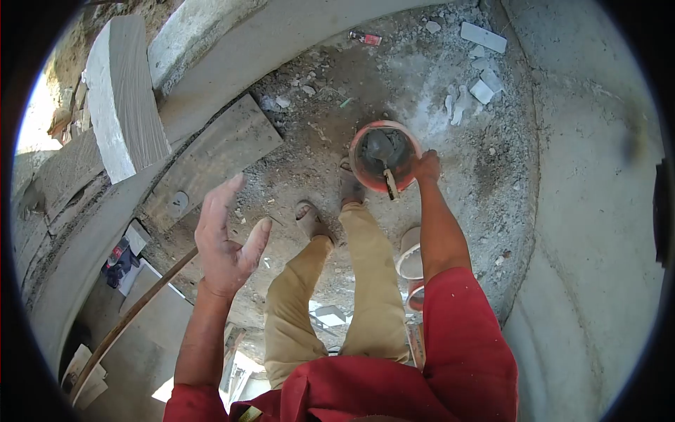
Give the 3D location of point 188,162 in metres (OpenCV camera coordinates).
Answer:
(-0.668, -0.224, 0.754)

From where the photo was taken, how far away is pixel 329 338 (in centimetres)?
164.9

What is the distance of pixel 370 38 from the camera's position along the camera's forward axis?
53.0 cm

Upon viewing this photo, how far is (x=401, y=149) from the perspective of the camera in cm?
77.4

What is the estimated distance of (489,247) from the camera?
1.070 meters

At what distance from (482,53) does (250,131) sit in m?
0.960

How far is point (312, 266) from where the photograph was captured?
76.2 centimetres

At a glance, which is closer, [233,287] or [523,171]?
[233,287]

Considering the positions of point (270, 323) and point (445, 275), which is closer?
point (445, 275)

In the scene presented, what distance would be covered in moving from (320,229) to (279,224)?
0.685ft

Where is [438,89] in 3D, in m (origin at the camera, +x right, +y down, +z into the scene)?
(0.365, -0.460, 0.650)

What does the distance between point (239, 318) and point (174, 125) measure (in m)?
1.747

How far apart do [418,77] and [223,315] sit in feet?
2.832

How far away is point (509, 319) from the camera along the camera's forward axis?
1322mm

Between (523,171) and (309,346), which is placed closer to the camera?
(309,346)

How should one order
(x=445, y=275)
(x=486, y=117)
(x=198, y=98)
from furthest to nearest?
(x=486, y=117) → (x=198, y=98) → (x=445, y=275)

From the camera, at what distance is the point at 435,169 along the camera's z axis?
1.628ft

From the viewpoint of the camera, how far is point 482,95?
0.596 metres

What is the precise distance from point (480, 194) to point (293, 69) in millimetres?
966

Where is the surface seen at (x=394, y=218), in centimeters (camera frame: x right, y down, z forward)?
(24.0, 2.2, 95.1)

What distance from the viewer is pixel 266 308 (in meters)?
0.543

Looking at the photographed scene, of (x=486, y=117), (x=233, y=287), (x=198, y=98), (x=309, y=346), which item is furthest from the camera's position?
(x=486, y=117)

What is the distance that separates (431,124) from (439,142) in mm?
84
